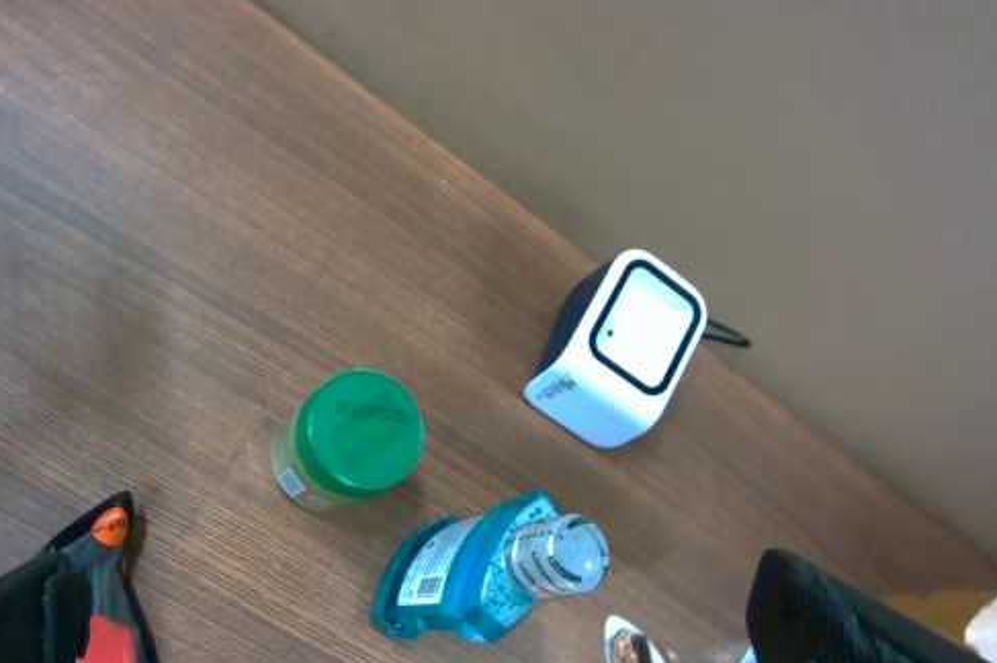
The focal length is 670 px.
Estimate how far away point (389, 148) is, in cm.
53.7
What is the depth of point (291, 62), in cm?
52.7
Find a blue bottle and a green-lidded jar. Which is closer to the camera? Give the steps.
Blue bottle: at (484, 565), depth ≈ 29.7 cm
Green-lidded jar: at (347, 447), depth ≈ 34.1 cm
Compare the depths: 29.7 < 34.1
Closer: blue bottle
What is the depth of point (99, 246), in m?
0.410
